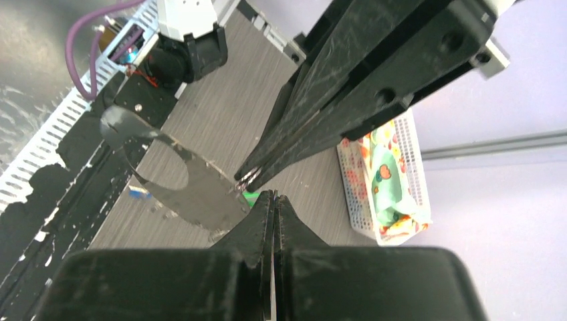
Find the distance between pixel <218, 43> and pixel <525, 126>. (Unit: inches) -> 30.0
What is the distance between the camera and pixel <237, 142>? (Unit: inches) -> 22.4
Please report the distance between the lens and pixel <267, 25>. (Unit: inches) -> 26.4
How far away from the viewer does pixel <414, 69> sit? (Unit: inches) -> 4.8
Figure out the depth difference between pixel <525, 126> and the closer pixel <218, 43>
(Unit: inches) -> 12.2
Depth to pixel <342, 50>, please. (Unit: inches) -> 5.0
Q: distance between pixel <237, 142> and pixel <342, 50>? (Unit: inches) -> 17.9
